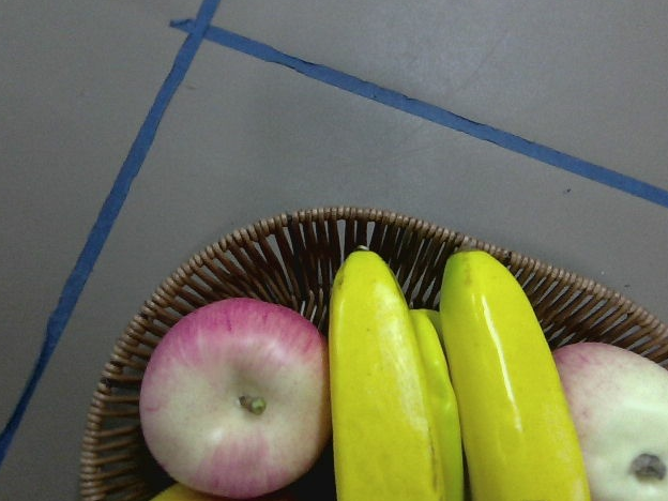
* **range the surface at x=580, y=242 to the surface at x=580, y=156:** 0.05 metres.
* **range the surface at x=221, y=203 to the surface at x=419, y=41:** 0.16 metres.
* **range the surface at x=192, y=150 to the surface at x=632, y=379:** 0.25 metres.
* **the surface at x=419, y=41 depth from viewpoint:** 0.30 metres.
